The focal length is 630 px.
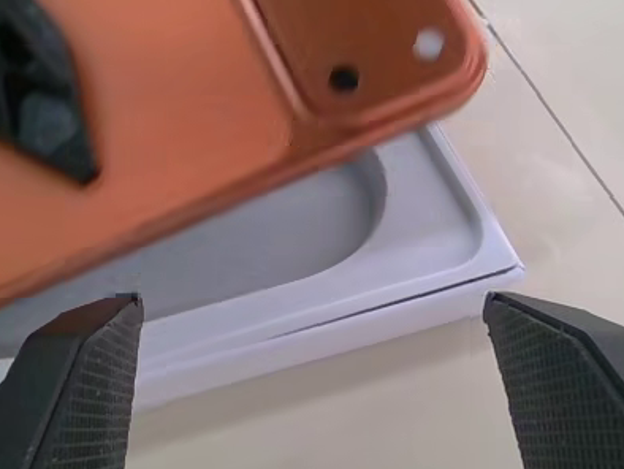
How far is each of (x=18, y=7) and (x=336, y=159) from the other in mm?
72

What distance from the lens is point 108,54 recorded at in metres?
0.132

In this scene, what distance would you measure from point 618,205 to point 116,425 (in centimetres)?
18.6

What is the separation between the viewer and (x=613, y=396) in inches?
2.72

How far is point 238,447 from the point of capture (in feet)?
0.478

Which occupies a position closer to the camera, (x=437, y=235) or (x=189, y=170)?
(x=189, y=170)

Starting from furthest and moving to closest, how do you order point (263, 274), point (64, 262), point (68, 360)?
point (263, 274) > point (64, 262) > point (68, 360)

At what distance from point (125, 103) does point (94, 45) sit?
1.5 cm

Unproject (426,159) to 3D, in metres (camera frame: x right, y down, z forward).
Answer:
(0.036, -0.024, 0.206)

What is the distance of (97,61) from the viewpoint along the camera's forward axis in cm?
13.1

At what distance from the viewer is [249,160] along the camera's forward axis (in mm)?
132

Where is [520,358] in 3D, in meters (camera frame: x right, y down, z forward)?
(0.030, 0.018, 0.093)

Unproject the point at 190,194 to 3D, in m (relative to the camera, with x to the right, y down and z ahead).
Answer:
(-0.025, -0.008, 0.129)

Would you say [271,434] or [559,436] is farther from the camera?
[271,434]

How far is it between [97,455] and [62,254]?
62 mm

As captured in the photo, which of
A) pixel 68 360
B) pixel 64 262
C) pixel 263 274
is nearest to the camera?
pixel 68 360

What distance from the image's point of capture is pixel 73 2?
134mm

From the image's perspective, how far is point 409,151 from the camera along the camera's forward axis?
8.14 inches

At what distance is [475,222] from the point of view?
19.3 centimetres

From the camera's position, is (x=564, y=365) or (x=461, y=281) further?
(x=461, y=281)

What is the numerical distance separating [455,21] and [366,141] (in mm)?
32

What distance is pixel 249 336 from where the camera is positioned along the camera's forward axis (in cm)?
16.0

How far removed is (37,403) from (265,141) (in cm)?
8.1
